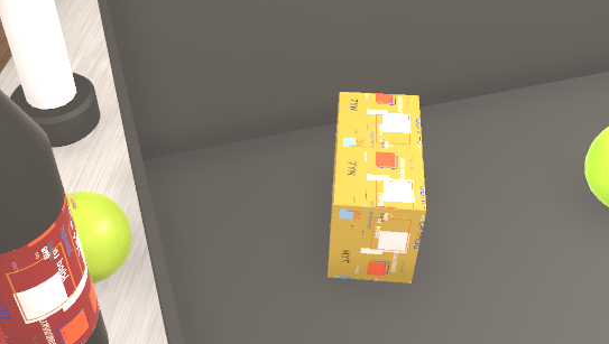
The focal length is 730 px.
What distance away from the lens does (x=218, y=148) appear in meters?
0.66

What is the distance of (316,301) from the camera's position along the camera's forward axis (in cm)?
54.3

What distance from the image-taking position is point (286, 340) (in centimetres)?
51.8

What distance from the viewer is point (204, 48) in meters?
0.59

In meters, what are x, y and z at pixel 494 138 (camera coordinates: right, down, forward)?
(0.172, -0.030, 0.682)

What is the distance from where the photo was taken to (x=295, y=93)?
25.76 inches

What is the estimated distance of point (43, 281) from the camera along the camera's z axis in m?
0.41

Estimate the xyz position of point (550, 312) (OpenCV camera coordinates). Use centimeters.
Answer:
(17.9, 10.3, 54.2)

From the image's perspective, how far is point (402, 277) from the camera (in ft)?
1.81

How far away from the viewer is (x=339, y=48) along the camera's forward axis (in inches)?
25.03

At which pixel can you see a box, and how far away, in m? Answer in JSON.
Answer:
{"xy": [377, 188], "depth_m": 0.515}
